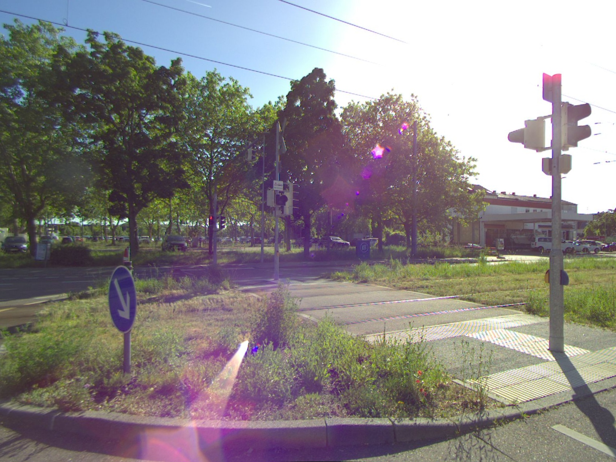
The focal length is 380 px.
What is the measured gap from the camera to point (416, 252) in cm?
3385

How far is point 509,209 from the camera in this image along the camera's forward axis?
192ft

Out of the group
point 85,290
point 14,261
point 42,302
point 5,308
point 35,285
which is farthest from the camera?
point 14,261

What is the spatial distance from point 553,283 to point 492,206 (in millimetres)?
57815

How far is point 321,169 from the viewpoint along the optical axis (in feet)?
84.3

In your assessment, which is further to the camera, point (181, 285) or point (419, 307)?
point (181, 285)

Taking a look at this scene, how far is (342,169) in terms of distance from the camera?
27889 millimetres

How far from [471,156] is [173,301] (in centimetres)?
4312

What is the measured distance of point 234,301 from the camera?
8.27m

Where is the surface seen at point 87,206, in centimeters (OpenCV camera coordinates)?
(-1295, -137, 2302)

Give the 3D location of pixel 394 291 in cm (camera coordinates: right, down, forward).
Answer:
(231, 156, 1003)

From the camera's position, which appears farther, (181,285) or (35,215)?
(35,215)

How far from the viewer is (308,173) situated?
26.3m

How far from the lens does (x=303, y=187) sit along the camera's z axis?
25781mm

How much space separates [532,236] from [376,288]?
45958 millimetres

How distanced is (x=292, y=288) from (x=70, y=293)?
542 cm

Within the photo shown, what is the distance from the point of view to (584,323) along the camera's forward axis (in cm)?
624

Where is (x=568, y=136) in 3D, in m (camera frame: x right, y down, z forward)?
(3.42, -1.20, 4.83)

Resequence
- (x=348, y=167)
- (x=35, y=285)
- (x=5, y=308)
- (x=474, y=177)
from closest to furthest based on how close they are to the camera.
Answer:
(x=5, y=308) < (x=35, y=285) < (x=348, y=167) < (x=474, y=177)

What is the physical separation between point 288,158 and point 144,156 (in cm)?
916

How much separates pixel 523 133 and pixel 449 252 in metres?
31.9

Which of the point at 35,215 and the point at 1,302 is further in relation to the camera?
the point at 35,215

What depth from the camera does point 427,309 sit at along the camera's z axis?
25.1 feet
